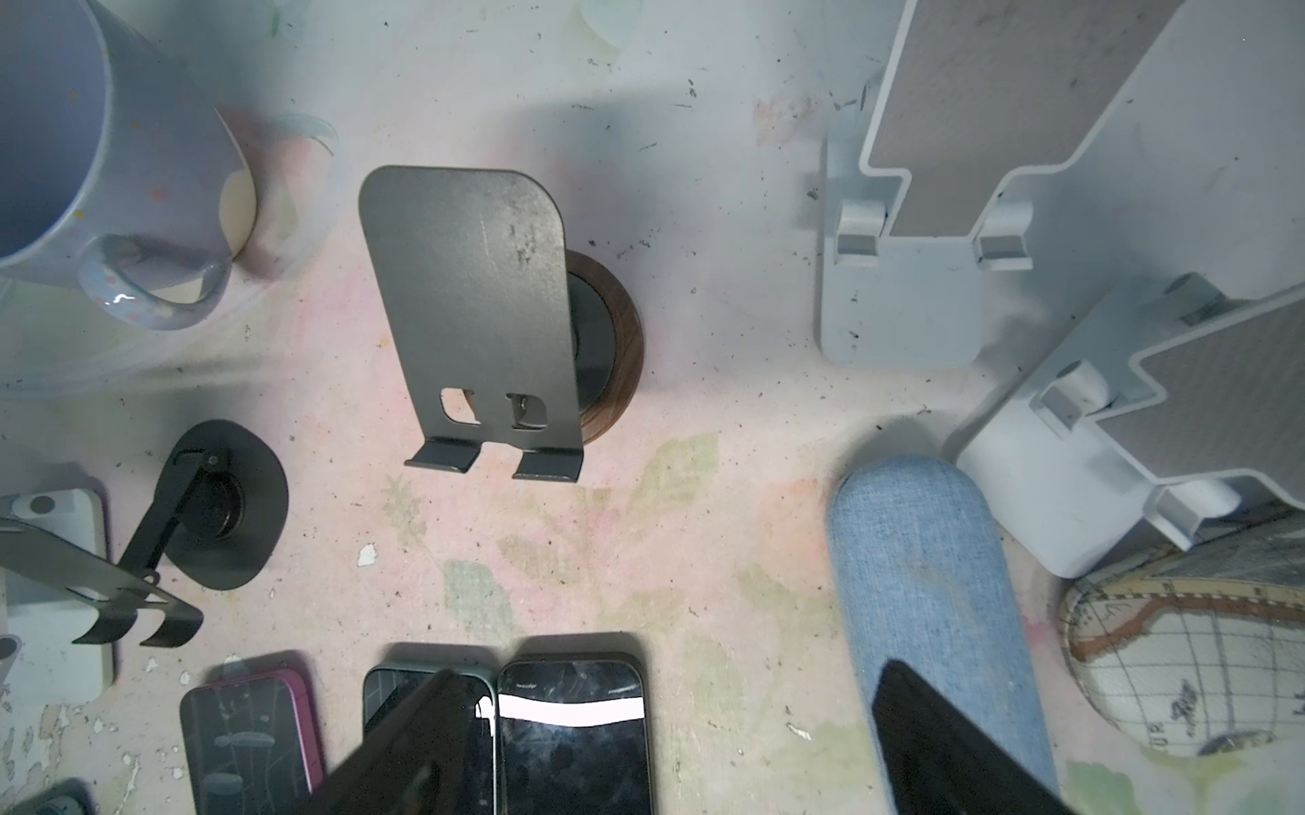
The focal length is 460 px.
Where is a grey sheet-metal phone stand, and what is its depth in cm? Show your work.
Location: (464, 230)
Edges: (455, 169), (485, 441)
Size in the image = √((485 - 455)² + (441 - 169)²) = 274 px
Physical size ≈ 9.1 cm
Distance = focal length × physical size / size in the image = 460 × 9.1 / 274 = 15.3 cm
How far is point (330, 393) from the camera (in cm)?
24.7
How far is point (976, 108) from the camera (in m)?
0.13
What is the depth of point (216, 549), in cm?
25.3
